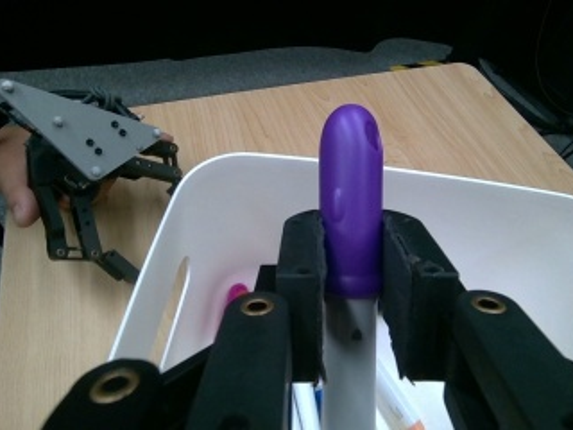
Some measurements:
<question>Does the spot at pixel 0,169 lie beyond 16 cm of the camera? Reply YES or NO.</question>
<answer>YES</answer>
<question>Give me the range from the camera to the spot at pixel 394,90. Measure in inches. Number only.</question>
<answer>20.1</answer>
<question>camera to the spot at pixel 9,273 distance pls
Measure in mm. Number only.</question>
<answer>339</answer>
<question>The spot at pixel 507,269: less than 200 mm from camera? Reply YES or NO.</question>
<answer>NO</answer>
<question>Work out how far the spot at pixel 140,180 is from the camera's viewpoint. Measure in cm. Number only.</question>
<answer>40.3</answer>
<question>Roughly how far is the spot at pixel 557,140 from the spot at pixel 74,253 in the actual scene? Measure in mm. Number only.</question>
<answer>1733</answer>
